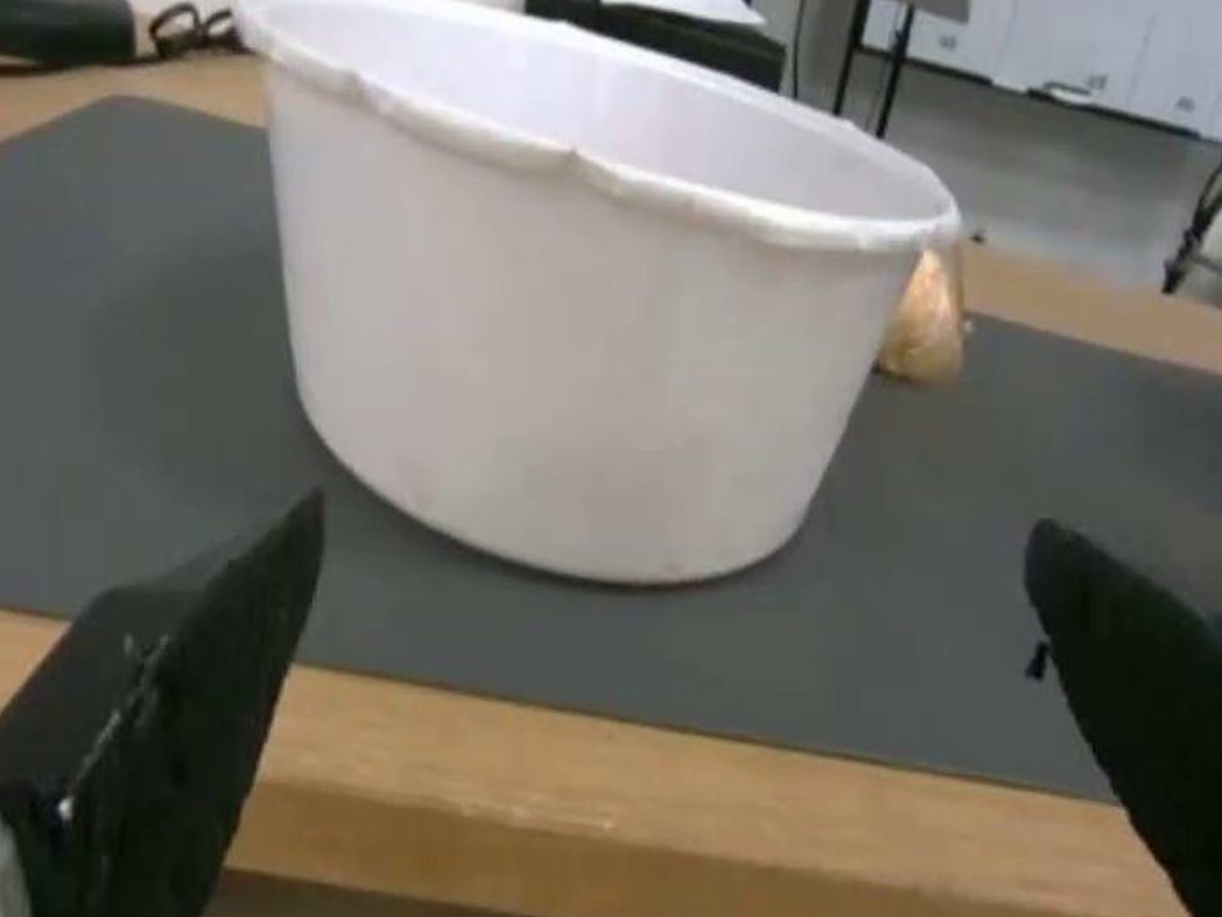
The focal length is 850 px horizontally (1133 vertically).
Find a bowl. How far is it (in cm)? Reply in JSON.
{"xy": [555, 304], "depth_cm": 20.2}
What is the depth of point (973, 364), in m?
0.501
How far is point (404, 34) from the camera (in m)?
0.337
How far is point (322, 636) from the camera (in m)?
0.212
